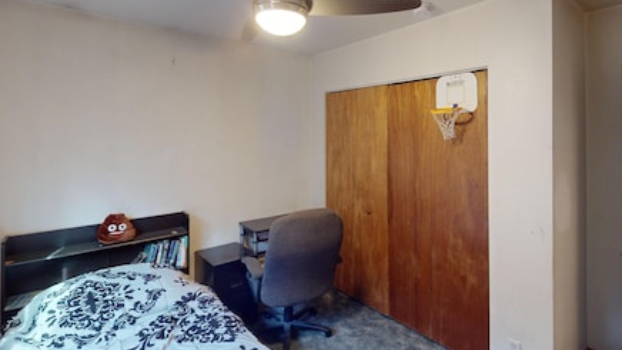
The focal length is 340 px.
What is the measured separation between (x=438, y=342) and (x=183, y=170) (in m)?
2.41

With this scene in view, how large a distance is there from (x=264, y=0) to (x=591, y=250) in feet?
8.30

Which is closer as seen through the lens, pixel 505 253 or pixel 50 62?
pixel 505 253

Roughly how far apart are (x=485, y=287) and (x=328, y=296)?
5.34 feet

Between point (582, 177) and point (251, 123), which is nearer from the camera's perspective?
point (582, 177)

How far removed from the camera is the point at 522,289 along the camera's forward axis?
1874mm

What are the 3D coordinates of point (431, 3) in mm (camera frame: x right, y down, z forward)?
(775, -1086, 2088)

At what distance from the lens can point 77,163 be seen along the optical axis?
2646 mm

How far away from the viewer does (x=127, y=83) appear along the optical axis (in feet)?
9.15

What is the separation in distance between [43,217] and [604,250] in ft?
12.3

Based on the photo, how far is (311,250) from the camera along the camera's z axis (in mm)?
2347

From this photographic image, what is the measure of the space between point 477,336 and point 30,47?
345 centimetres

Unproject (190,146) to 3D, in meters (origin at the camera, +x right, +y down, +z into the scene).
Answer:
(-0.96, -0.24, 3.04)

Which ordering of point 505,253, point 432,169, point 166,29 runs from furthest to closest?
point 166,29, point 432,169, point 505,253

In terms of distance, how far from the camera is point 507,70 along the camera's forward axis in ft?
6.25

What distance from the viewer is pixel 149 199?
114 inches

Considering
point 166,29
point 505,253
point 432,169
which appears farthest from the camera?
point 166,29

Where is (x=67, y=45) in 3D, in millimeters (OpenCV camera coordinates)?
(-1586, -869, 2597)

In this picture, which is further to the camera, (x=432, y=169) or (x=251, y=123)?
(x=251, y=123)

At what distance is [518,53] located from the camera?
6.05 ft

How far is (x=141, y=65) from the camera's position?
2.83 metres

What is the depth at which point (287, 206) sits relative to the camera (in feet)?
11.7

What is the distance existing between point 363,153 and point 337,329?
58.3 inches
